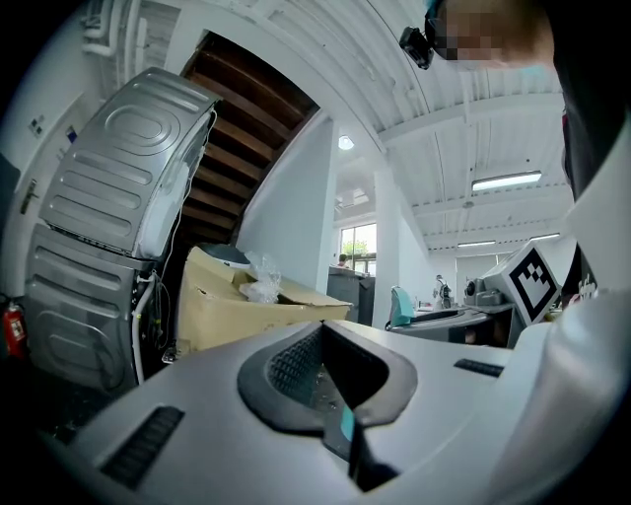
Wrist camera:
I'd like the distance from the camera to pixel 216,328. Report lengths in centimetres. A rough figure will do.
28 centimetres
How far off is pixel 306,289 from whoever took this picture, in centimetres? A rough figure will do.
73 centimetres
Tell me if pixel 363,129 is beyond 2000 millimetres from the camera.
No
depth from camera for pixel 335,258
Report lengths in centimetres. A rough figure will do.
369 centimetres
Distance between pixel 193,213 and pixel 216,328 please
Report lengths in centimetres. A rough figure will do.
199 centimetres
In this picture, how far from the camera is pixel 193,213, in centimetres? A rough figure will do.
157 centimetres
